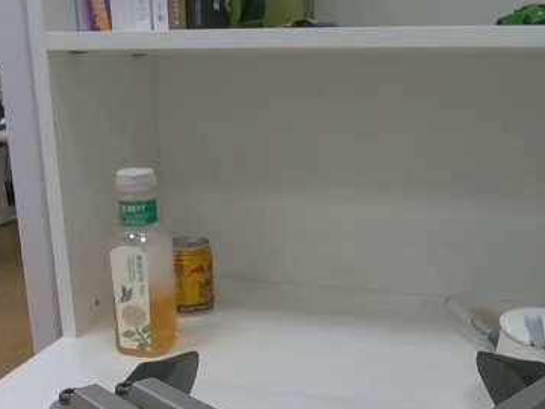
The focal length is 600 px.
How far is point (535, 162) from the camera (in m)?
0.765
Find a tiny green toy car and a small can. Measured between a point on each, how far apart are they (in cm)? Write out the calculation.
Tiny green toy car: pixel (536, 14), depth ≈ 56.1 cm
Small can: pixel (193, 249), depth ≈ 74.8 cm
Offset in the image plane ≈ 42.6 cm
Depth offset = 74.8 - 56.1 = 18.7 cm
Distance = sqrt(offset in the image plane^2 + depth offset^2) = sqrt(42.6^2 + 18.7^2) = 46.5 cm
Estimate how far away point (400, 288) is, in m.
0.849
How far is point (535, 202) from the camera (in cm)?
77.8
